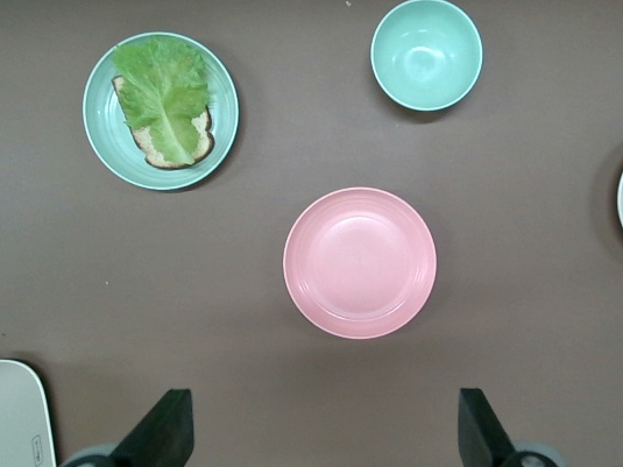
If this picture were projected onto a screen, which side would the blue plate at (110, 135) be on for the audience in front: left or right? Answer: left
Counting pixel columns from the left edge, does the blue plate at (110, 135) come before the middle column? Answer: yes
